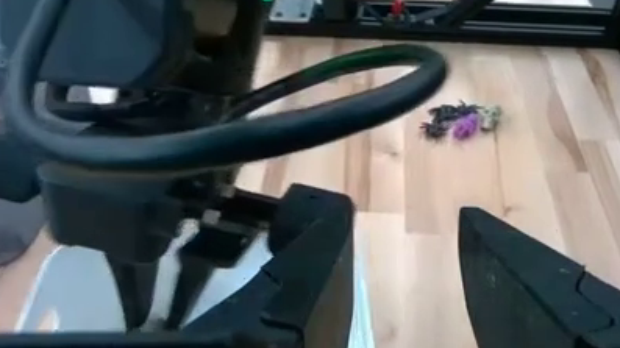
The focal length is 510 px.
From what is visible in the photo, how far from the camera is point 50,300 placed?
32.7 centimetres

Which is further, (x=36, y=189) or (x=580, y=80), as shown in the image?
(x=580, y=80)

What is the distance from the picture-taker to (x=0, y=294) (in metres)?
0.413

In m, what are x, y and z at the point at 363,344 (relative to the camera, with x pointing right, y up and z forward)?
(0.032, -0.098, 0.297)

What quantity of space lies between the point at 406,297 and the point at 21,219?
0.313 meters

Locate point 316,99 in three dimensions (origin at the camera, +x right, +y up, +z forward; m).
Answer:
(0.008, 0.082, 0.553)

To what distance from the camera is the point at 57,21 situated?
0.527 ft

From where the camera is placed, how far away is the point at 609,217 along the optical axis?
42.0 cm

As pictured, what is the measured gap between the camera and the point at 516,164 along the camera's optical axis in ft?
1.538

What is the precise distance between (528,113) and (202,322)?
0.525 m

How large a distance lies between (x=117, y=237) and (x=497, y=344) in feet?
0.500

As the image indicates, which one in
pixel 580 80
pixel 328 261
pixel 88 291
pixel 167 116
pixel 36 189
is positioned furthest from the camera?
pixel 580 80

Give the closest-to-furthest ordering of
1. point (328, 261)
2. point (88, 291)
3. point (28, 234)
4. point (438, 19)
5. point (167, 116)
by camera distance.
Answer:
point (328, 261)
point (167, 116)
point (88, 291)
point (28, 234)
point (438, 19)

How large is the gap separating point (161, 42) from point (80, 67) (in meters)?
0.028

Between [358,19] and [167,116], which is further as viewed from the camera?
[358,19]

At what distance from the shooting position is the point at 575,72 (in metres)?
0.561

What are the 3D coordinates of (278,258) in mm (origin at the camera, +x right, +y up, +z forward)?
(-5, -13, 81)

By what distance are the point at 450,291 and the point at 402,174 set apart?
0.413 ft

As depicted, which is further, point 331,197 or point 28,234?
point 28,234

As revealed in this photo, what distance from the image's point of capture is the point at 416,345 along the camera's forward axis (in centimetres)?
35.8

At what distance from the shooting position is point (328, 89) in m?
0.563

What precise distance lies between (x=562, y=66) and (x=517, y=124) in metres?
0.130

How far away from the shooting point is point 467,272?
96mm
